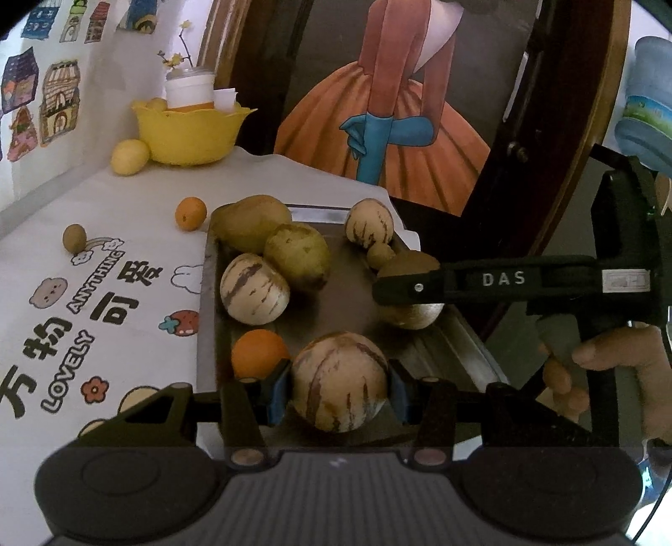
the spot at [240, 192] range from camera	401 mm
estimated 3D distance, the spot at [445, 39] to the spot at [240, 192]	710 mm
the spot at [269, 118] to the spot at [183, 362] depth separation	553 mm
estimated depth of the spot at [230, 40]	427 mm
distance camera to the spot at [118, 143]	345 mm
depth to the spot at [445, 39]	593 mm
